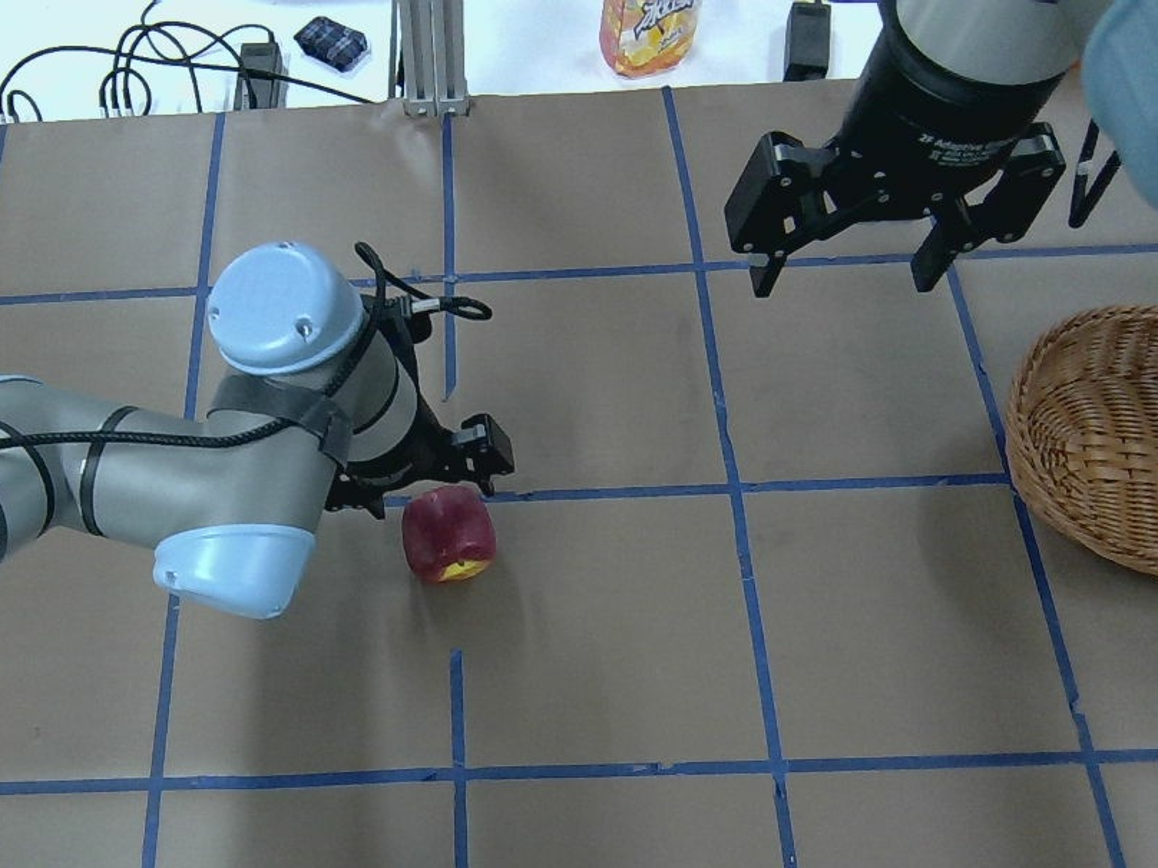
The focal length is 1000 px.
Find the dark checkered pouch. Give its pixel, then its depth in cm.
(341, 47), 120.4 cm
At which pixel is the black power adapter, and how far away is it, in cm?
(809, 27), 114.2 cm
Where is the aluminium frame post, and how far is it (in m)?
(426, 37), 0.978 m
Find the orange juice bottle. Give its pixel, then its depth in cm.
(638, 37), 113.6 cm
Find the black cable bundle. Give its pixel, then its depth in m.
(175, 52), 1.226 m
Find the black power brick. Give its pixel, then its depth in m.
(258, 56), 1.212 m
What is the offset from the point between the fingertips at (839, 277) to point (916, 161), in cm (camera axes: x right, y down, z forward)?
-2.0, -1.9, -13.2
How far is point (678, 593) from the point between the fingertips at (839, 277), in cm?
33.6
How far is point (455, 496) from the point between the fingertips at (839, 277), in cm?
34.1
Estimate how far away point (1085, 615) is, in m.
0.809
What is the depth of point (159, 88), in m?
1.203
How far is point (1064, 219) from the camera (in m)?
0.972
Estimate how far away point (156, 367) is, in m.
0.954
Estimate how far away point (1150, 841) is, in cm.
73.8
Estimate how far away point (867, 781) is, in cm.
76.8
